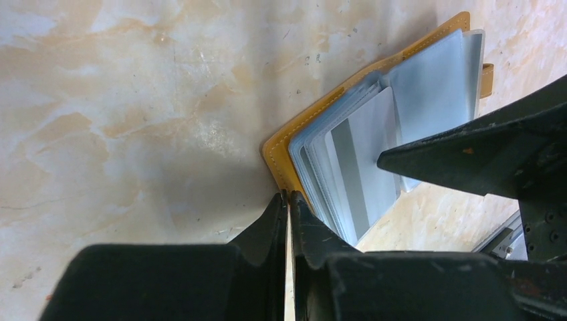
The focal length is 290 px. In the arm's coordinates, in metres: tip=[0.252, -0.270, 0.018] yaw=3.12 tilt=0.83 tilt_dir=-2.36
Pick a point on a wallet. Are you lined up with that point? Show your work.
Wallet: at (410, 97)
Where the gripper would land, going straight down: (281, 194)
Gap right in the picture: about 0.084 m
Gap up in the picture: about 0.048 m
Picture right, in the arm's axes = (cos(yaw), sin(yaw)) = (cos(3.12), sin(3.12)) = (-1.000, 0.022)
Picture up, in the arm's axes = (-sin(yaw), cos(yaw)) = (-0.022, -1.000)
Move = gap right * picture right + gap up * picture up = 0.084 * (-1.000, 0.022) + 0.048 * (-0.022, -1.000) = (-0.085, -0.046) m
Goal = tip + move = (0.252, -0.270) + (-0.085, -0.046) = (0.167, -0.316) m
Distance to move = sqrt((-0.085)^2 + (-0.046)^2) = 0.097 m
Lined up (within 0.02 m)? 0.097 >= 0.02, so no
